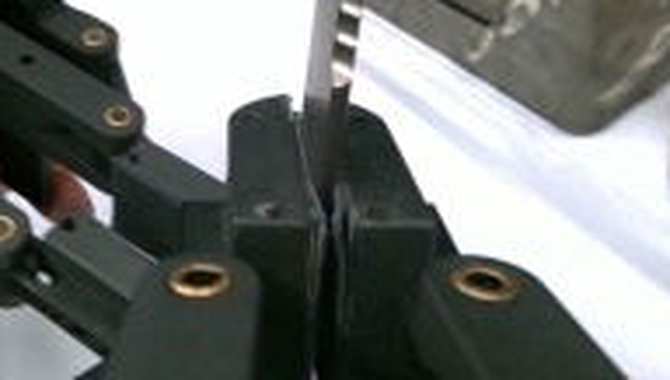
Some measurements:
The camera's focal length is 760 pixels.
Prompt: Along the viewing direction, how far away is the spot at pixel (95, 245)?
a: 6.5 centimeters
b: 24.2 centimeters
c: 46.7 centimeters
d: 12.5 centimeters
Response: d

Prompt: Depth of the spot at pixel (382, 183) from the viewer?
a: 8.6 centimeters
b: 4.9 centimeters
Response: a

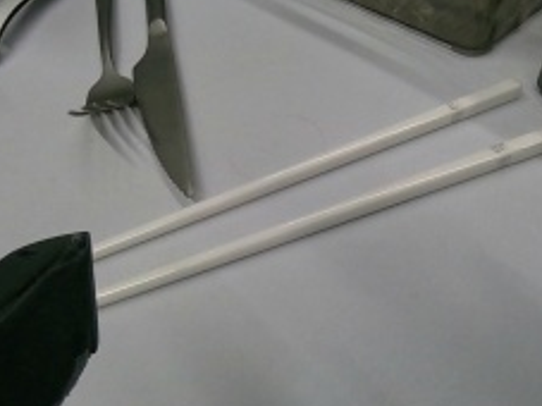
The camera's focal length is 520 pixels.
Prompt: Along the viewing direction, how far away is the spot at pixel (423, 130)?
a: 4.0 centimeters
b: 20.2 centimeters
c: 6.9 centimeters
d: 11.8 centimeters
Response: b

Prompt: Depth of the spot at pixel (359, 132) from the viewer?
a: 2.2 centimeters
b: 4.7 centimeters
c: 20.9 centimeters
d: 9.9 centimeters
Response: c

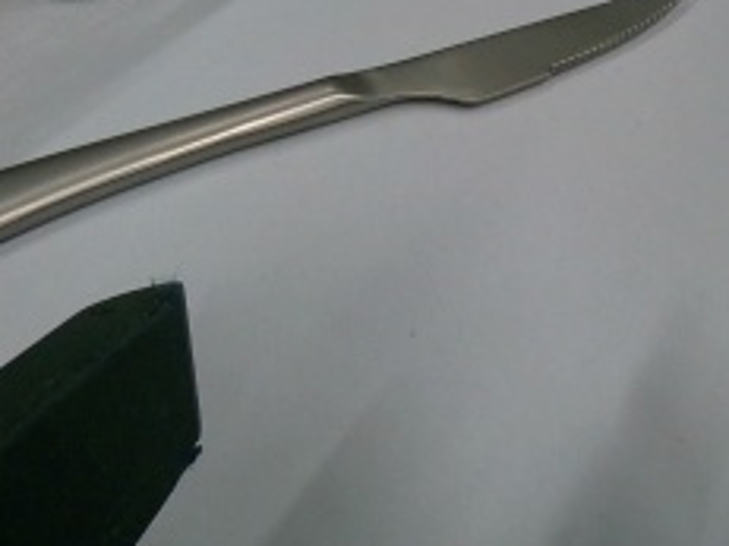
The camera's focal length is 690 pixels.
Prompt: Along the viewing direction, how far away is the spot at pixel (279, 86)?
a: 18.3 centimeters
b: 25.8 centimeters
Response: a

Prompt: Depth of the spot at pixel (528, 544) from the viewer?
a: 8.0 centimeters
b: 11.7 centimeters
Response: b

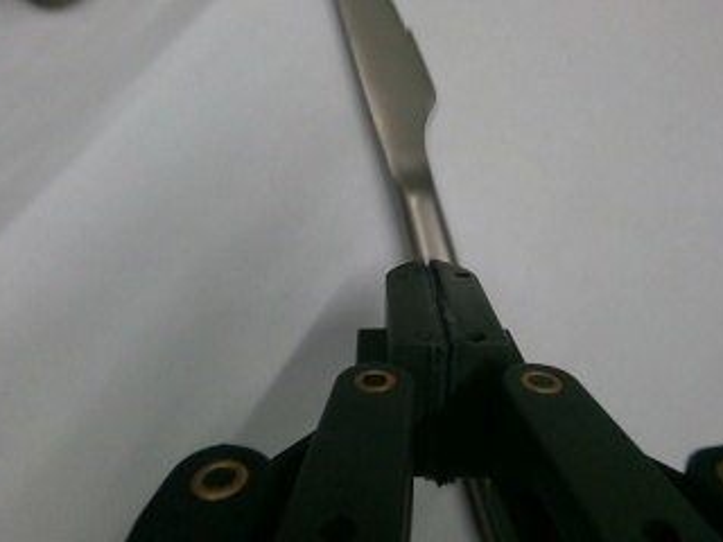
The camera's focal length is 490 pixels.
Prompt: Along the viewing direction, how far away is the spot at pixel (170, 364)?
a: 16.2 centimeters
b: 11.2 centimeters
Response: b

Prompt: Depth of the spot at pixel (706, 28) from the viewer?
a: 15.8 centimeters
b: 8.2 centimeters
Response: a

